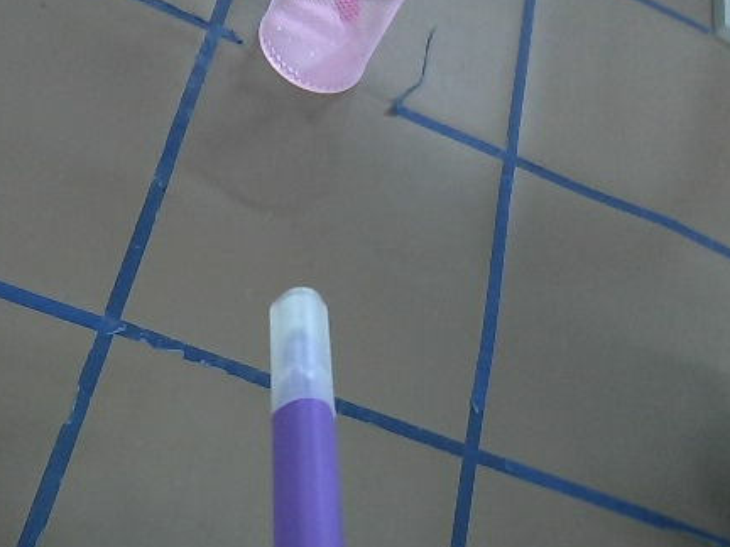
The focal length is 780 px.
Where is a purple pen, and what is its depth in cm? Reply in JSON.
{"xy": [310, 537], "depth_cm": 16.4}
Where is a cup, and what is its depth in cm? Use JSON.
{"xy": [333, 29], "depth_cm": 50.0}
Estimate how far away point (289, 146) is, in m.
0.538
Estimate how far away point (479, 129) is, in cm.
59.7
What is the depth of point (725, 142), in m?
0.683
